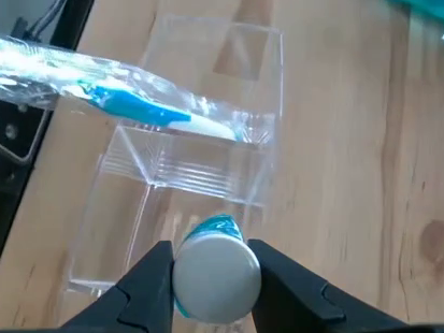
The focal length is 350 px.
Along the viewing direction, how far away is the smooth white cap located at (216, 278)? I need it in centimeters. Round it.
8cm
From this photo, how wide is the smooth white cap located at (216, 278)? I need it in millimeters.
20mm
